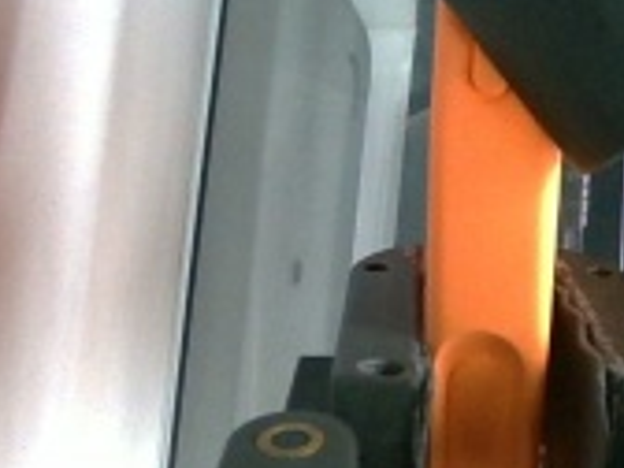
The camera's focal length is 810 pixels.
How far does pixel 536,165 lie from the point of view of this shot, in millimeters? Its depth is about 69 millimeters.
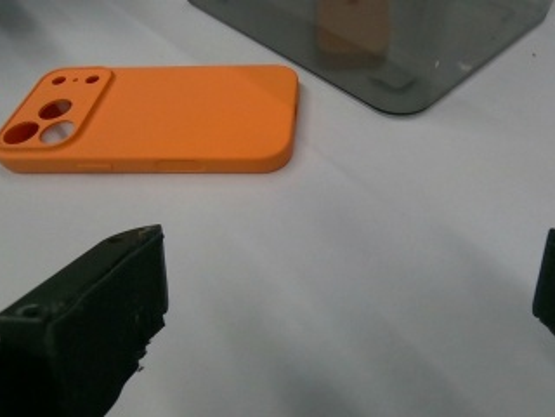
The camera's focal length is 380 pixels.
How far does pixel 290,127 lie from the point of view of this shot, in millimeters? Its depth is about 185 millimeters.
